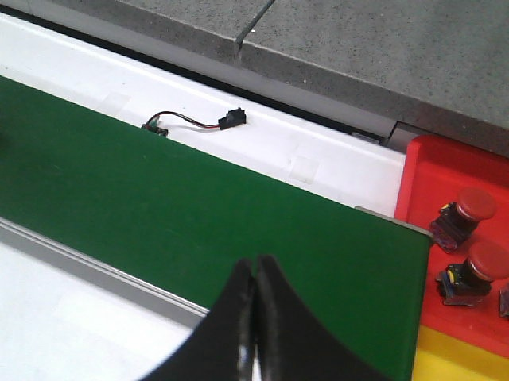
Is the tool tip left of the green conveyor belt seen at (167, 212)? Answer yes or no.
no

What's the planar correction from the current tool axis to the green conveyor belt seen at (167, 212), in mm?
The in-plane displacement from the gripper axis to the green conveyor belt seen at (167, 212) amounts to 83 millimetres left and 84 millimetres down.

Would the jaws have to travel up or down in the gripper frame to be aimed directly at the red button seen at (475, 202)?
To aim directly at the red button seen at (475, 202), the end effector must shift, in its own frame, down.

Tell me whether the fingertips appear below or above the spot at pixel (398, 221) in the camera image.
The fingertips appear below the spot at pixel (398, 221) in the camera image.

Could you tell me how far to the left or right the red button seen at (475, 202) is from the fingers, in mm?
Measured left/right from the fingertips, the red button seen at (475, 202) sits 218 millimetres right.

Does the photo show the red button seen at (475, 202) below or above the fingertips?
In the photo, the red button seen at (475, 202) is above the fingertips.

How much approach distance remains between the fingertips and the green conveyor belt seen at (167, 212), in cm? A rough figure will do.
The along-axis distance from the fingertips to the green conveyor belt seen at (167, 212) works out to 23 centimetres.

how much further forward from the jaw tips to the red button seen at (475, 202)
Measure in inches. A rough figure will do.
The red button seen at (475, 202) lies ahead of the gripper tips, along the gripper axis, by 10 inches.

